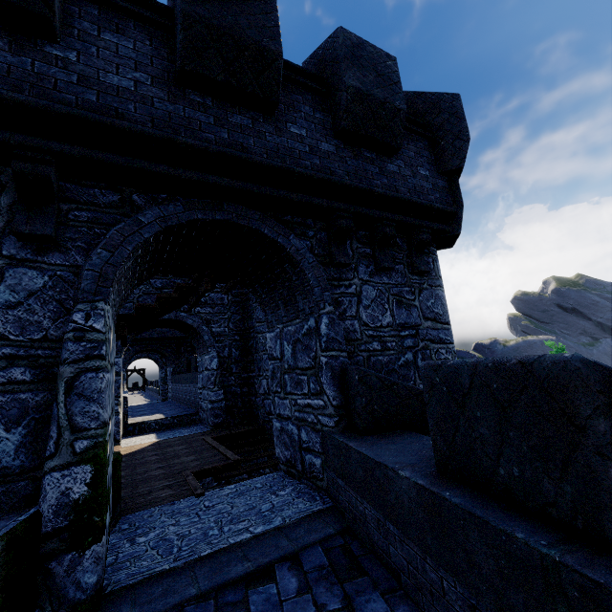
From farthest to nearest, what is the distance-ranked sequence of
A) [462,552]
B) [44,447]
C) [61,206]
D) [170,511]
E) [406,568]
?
[170,511], [61,206], [44,447], [406,568], [462,552]

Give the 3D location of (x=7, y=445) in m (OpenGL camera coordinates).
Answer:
(-2.80, -1.30, -2.87)

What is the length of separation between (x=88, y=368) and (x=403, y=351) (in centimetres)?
474

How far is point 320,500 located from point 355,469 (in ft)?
4.55

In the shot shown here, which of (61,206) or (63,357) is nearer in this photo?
(63,357)

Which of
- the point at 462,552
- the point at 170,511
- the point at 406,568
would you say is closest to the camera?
the point at 462,552

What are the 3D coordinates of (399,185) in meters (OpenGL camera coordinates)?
(1.78, 2.31, -5.84)

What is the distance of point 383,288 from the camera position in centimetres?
574

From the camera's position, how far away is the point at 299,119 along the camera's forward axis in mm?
4930

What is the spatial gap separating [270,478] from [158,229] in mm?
4712

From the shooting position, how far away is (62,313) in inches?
129

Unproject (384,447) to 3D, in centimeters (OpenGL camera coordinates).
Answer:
(89, -160, -347)

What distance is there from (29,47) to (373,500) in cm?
597

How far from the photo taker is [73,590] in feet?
8.97

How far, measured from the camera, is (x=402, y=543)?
2705 millimetres

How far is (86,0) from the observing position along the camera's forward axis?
363 cm

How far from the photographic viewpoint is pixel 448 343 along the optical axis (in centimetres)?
633

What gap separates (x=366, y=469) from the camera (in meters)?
3.29

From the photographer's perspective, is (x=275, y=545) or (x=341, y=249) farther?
(x=341, y=249)

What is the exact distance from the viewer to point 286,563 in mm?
3275

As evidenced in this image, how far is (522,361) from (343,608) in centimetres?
259

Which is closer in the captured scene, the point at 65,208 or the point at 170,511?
the point at 65,208

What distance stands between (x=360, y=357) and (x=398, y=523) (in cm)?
262
